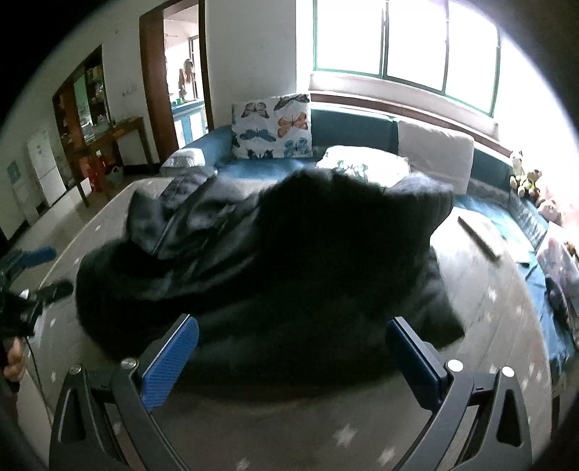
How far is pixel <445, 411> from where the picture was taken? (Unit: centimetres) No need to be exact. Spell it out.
Four centimetres.
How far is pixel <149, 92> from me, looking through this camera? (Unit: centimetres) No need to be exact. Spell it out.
One hundred fifty-eight centimetres.
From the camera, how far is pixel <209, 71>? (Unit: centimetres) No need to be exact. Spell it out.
One hundred thirty-five centimetres.
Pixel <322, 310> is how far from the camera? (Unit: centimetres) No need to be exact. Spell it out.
Twenty-two centimetres.
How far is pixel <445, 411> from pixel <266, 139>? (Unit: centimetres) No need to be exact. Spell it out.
One hundred fifty-nine centimetres.
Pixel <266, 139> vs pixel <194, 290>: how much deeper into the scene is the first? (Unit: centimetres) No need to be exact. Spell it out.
One hundred nineteen centimetres.
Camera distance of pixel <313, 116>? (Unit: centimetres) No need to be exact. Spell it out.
One hundred thirty-four centimetres.
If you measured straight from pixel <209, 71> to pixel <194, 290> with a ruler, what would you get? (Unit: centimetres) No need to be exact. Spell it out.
Two hundred three centimetres.
